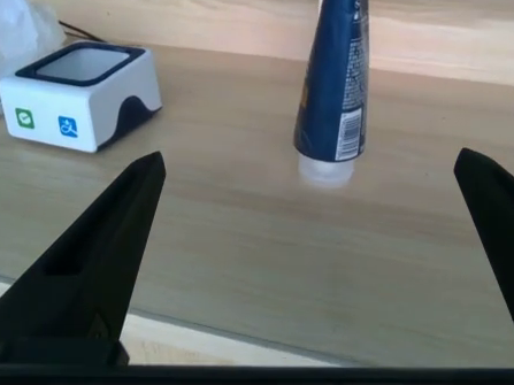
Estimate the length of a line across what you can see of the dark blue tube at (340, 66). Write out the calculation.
Physical size ≈ 4.0 cm
Edges: (308, 65), (366, 68)
Size in pixels = √((366 - 308)² + (68 - 65)²) = 58 px
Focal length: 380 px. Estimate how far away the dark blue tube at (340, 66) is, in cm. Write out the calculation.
Distance from the camera = focal length · physical size / size in pixels = 380 · 4.0 / 58 = 26.2 cm
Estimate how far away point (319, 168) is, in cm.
29.9
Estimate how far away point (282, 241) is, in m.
0.259
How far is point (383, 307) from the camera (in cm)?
21.7
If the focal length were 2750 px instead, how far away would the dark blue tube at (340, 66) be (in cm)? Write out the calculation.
Distance from the camera = focal length · physical size / size in pixels = 2750 · 4.0 / 58 = 189.7 cm
